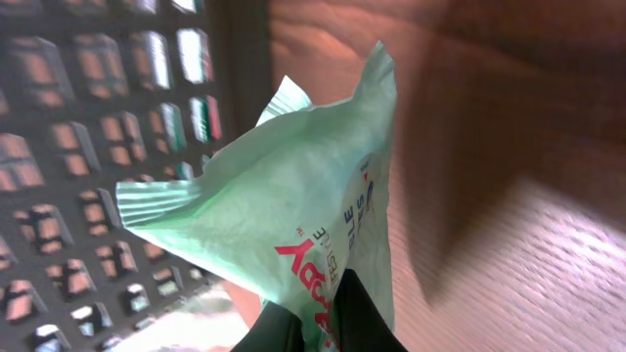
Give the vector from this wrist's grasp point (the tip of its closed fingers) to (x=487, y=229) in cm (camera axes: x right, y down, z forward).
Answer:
(6.4, -1.4, 2.0)

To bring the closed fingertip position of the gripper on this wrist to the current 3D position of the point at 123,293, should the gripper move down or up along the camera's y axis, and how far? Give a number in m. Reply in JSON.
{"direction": "down", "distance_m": 0.039}

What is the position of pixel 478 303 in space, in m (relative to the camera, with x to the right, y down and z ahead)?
(0.066, 0.052, 0.128)

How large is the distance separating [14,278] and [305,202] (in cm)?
16.2

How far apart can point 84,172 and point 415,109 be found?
156 millimetres

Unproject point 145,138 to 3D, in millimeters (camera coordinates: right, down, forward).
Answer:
(-90, -20, 168)

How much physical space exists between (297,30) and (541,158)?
0.451ft

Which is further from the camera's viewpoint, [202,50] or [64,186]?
[202,50]

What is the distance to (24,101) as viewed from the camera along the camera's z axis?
0.421 ft

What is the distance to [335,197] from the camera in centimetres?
8.5

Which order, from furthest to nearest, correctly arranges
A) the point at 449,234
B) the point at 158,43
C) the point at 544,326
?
the point at 158,43 > the point at 449,234 > the point at 544,326

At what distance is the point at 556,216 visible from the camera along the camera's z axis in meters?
0.095

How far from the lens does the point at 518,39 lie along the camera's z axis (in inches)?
3.54

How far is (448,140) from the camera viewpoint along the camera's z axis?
119 millimetres

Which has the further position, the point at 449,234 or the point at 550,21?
the point at 449,234

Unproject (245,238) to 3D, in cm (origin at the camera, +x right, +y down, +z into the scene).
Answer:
(-1.7, 1.5, 7.7)

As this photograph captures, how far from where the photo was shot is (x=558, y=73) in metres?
0.085

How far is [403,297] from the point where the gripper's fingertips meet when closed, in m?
0.092

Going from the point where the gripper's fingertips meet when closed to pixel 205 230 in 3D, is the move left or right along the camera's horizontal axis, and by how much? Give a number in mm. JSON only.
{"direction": "left", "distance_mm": 26}

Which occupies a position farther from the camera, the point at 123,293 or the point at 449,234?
the point at 123,293

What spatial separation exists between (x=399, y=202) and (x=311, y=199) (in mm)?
79

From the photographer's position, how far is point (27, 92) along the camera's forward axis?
0.128m

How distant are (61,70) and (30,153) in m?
0.038

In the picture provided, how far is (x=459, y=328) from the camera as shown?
0.141 metres

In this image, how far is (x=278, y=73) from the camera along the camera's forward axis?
0.685 ft

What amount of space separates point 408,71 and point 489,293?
92mm

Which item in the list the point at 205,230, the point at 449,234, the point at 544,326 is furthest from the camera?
the point at 449,234
